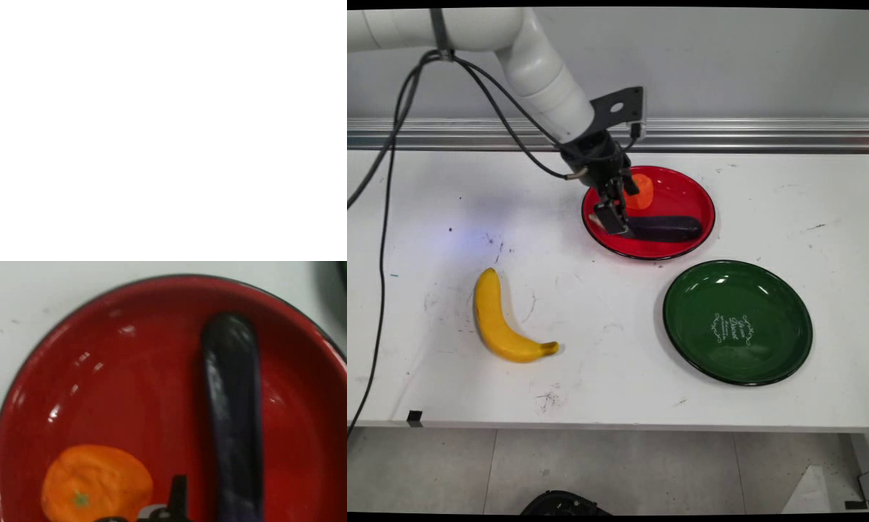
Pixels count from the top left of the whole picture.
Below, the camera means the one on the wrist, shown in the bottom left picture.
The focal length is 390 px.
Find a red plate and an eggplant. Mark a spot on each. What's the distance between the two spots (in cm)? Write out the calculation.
Red plate: pixel (130, 377), depth ≈ 29.0 cm
Eggplant: pixel (234, 429), depth ≈ 25.3 cm
Difference across the image ≈ 8.3 cm
Depth difference = 29.0 − 25.3 = 3.7 cm
Distance = √(difference across the image² + depth difference²) = √(8.3² + 3.7²) = 9.1 cm
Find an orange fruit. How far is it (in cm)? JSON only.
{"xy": [97, 487], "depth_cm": 24.4}
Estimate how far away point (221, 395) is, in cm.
25.7
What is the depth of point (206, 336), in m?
0.267
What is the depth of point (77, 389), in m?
0.290
